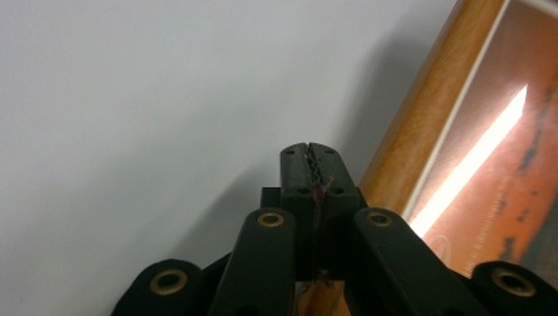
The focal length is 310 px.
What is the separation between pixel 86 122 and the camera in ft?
0.409

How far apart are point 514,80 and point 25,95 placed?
18.6cm

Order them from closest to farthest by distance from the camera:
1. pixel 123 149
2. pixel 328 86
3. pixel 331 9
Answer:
1. pixel 123 149
2. pixel 328 86
3. pixel 331 9

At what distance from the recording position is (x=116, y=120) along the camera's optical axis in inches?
5.00

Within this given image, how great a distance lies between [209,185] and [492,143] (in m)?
0.099

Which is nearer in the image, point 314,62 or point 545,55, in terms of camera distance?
point 545,55

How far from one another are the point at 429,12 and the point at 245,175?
16.8 cm

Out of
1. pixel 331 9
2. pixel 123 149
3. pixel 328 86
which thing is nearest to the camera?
pixel 123 149

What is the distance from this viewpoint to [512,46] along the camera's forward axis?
10.7cm

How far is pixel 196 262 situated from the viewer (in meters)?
0.107

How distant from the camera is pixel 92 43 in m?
0.144

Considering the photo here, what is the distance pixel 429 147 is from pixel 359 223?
4.3 centimetres

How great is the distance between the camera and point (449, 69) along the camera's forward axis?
102 millimetres

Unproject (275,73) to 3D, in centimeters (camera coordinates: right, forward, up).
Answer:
(-0.2, 15.2, 4.1)

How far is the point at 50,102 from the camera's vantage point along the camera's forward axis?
127 mm

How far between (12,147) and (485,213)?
0.168 metres

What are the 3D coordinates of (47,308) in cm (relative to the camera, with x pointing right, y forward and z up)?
(-7.1, 9.4, -4.6)

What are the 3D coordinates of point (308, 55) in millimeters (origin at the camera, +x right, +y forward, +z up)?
(15, 162, 54)

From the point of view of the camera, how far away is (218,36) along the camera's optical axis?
0.519 feet

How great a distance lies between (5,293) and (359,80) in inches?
6.46

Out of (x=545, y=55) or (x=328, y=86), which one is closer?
(x=545, y=55)

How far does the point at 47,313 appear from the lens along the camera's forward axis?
3.66 inches

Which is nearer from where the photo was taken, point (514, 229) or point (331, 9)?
point (514, 229)
